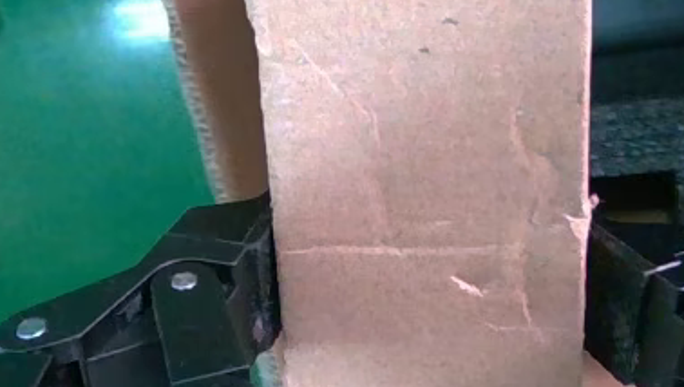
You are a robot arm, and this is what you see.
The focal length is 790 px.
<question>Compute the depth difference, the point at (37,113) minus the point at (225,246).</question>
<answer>119.0cm</answer>
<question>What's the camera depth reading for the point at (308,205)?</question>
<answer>13.8cm</answer>
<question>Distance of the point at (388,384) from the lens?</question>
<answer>14.5cm</answer>
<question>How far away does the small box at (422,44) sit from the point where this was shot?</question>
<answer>12.8cm</answer>
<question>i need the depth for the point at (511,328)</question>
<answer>13.9cm</answer>
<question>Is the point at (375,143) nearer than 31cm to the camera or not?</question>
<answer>Yes</answer>
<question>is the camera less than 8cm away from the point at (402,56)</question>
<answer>No</answer>
